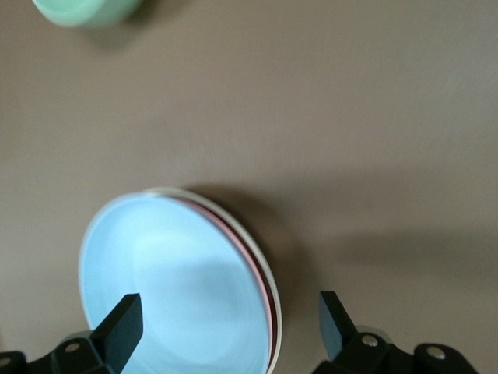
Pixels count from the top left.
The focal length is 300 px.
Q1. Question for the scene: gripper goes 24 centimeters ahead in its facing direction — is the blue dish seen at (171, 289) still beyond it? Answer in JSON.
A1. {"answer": false}

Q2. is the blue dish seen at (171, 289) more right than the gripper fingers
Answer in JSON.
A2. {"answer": false}

